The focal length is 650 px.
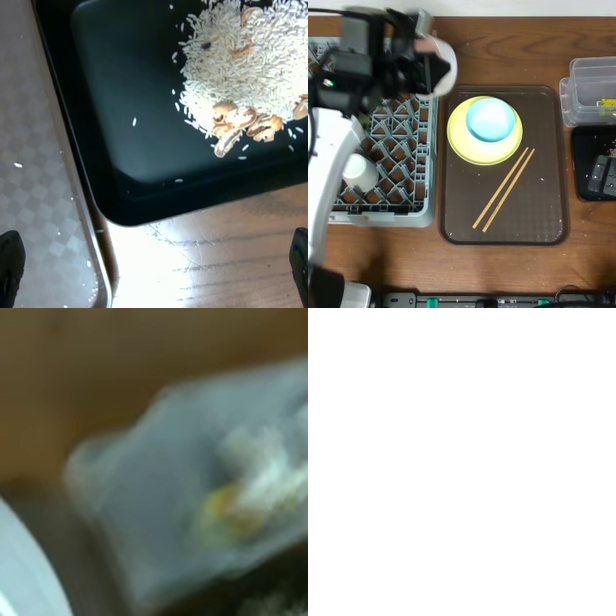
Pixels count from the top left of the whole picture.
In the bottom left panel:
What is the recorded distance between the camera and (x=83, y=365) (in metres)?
0.573

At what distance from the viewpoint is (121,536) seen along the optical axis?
50.1 cm

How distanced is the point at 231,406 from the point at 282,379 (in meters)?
0.056

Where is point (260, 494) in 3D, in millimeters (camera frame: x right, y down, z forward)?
(89, 29, 571)

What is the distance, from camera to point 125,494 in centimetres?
52.2

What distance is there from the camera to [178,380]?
65.2 centimetres

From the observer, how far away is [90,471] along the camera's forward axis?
0.512m

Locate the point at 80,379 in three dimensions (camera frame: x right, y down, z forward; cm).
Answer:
(-6.4, -7.0, 56.3)

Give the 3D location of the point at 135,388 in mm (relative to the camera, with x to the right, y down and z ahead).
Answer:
(-19, -65, 603)

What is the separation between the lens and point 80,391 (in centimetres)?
55.6

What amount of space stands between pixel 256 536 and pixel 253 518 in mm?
16

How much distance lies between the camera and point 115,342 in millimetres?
613

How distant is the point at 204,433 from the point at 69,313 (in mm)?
162

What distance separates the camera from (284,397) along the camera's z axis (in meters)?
0.663

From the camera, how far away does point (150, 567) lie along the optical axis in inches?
20.02
